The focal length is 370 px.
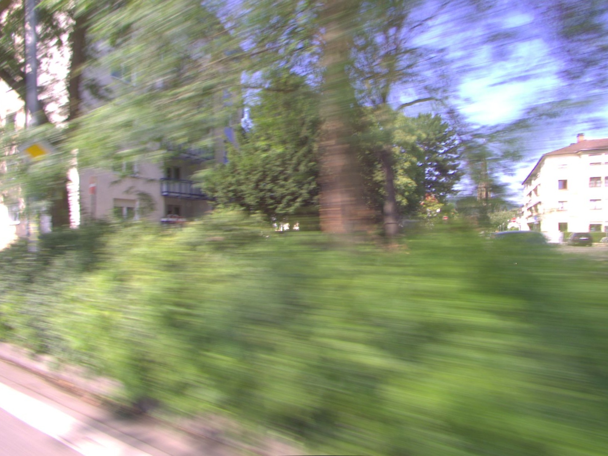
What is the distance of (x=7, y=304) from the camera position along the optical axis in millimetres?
5102

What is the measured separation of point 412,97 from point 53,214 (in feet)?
31.7

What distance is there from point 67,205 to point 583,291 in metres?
10.1

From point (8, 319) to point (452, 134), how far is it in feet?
19.3

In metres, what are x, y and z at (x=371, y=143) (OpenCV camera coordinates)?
(0.40, -0.48, 2.20)

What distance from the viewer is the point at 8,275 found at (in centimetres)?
548

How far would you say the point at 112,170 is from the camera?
4256 millimetres

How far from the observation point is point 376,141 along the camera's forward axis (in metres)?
2.18

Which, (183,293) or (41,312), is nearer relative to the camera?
(183,293)

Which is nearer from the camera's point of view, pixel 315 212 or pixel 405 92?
pixel 405 92

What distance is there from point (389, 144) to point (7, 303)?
549cm

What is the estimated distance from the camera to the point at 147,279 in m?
3.83

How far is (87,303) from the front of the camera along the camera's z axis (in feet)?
14.0

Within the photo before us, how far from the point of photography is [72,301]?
4475mm

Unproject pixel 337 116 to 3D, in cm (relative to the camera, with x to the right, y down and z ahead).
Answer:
(20, -62, 215)

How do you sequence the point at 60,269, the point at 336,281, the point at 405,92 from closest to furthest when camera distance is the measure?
the point at 405,92, the point at 336,281, the point at 60,269

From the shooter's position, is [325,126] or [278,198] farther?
[278,198]

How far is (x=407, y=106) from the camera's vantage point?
69.4 inches

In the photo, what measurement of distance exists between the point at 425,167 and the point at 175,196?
2638 cm

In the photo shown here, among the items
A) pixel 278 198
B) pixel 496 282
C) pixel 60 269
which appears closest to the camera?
pixel 496 282

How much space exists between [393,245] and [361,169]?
759 centimetres

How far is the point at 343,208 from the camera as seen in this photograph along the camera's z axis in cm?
441

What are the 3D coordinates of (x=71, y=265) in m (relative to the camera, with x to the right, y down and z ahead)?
(-3.38, 0.53, 5.61)
